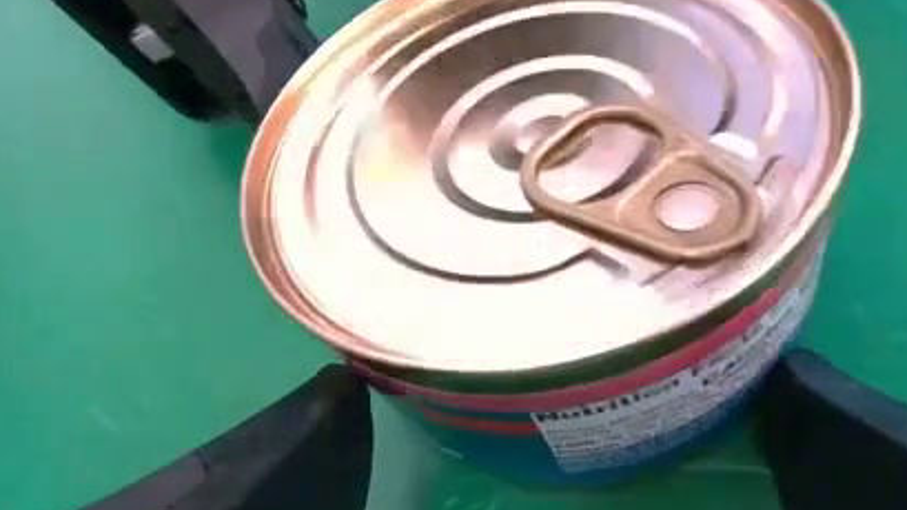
estimated depth of the pull-tab: 86mm
the pull-tab overall length: 30mm
depth of the tin: 95mm
